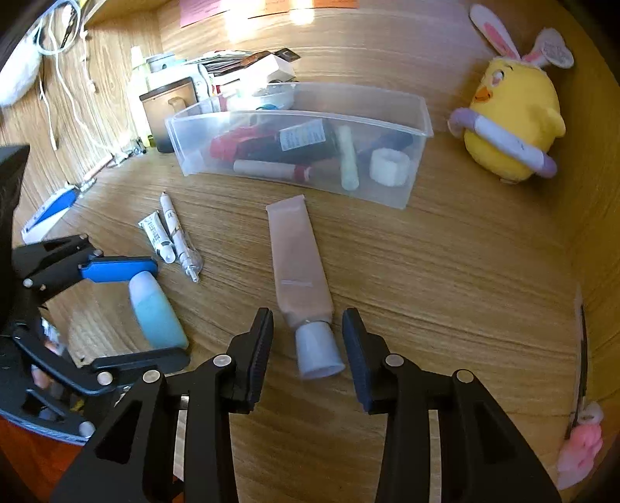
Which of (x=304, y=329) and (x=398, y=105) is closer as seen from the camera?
(x=304, y=329)

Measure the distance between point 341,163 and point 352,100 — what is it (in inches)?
6.05

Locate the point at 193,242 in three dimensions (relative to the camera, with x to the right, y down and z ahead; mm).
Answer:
(-91, -12, 178)

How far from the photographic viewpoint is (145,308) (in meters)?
0.118

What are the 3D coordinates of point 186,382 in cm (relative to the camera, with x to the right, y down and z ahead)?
(-4.1, 4.3, 6.6)

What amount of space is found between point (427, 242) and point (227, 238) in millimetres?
154

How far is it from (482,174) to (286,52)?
1.172 ft

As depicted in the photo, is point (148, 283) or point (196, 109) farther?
point (196, 109)

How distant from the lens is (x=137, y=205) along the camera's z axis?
0.742ft

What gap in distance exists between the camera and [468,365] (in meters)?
0.102

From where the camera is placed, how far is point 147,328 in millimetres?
113

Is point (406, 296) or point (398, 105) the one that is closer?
point (406, 296)

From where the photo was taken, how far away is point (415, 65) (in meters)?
0.260

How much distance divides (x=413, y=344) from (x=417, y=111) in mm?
268

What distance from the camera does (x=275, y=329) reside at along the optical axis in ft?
0.420

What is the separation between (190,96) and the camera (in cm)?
27.5

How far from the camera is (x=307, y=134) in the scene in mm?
169

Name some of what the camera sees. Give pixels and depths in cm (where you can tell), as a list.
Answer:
- beige tube [298, 263]: 14.4 cm
- yellow plush chick [512, 120]
